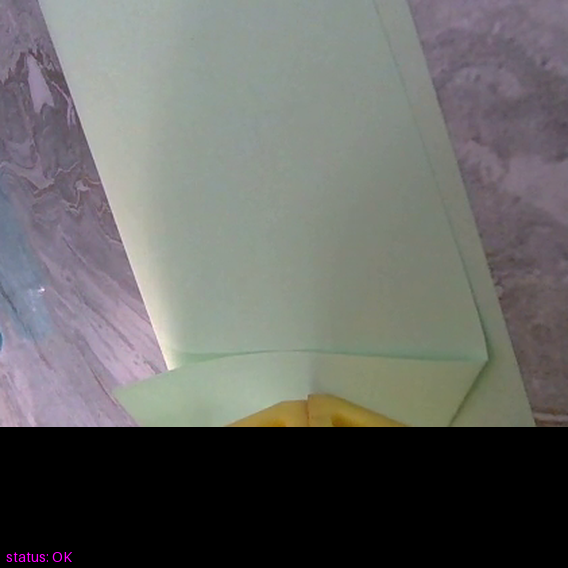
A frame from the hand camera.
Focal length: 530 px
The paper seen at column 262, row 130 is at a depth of 85 mm.
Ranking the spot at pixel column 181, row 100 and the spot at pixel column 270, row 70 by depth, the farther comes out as the spot at pixel column 181, row 100.
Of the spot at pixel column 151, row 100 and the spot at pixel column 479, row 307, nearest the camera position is the spot at pixel column 479, row 307.
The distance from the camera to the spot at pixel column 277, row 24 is 76 mm.
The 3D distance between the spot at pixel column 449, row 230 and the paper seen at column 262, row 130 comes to 36 mm.
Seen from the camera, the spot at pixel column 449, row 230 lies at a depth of 62 mm.
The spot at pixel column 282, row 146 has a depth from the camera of 82 mm.
